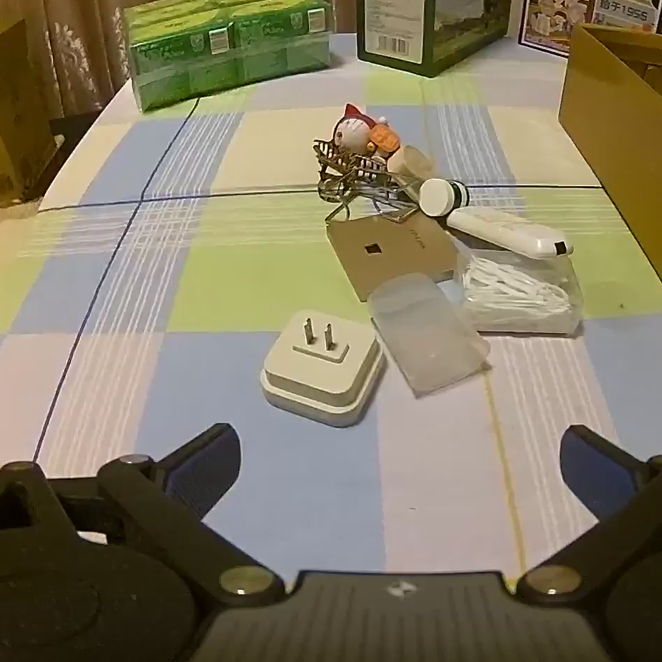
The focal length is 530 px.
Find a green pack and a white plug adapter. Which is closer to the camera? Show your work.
Green pack: pixel (194, 43), depth ≈ 55.2 cm
White plug adapter: pixel (322, 367), depth ≈ 29.5 cm
Comparison: 29.5 < 55.2
Closer to the camera: white plug adapter
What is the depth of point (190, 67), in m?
0.57
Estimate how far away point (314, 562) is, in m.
0.24
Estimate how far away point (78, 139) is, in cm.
137.9
